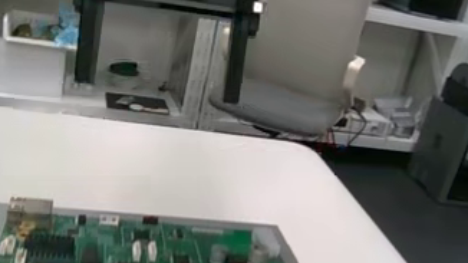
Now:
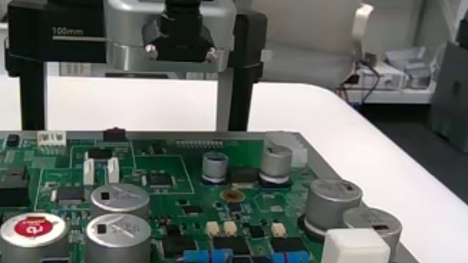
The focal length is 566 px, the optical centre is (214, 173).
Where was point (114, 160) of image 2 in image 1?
[152, 243]
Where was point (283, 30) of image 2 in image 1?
[279, 72]
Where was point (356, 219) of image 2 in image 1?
out of view
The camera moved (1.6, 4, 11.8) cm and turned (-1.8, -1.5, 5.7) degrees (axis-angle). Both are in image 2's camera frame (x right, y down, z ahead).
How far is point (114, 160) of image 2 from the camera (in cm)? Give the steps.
Match in image 1: (152, 243)
Lens distortion: small
Corrected for the turn = (152, 243) rotated by (1.8, 1.5, -5.7) degrees = (173, 230)
Parallax in y = 230 - 160 = 70 px
Pixels from centre = 230 - 173 = 57 px
Depth = (focal length * move down - pixels from centre * move ahead) / parallax = (566 * 4 - 57 * 11.8) / 70 = (2264 - 672.6) / 70 = 1591.4 / 70 = 22.7 cm
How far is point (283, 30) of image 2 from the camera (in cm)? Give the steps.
Match in image 1: (279, 72)
Lens distortion: small
Corrected for the turn = (279, 72) rotated by (1.8, 1.5, -5.7) degrees = (283, 46)
Parallax in y = 46 - 30 = 16 px
Pixels from centre = 46 - 173 = -127 px
Depth = (focal length * move down - pixels from centre * move ahead) / parallax = (566 * 4 - (-127) * 11.8) / 16 = (2264 - (-1498.6)) / 16 = 3762.6 / 16 = 235.2 cm
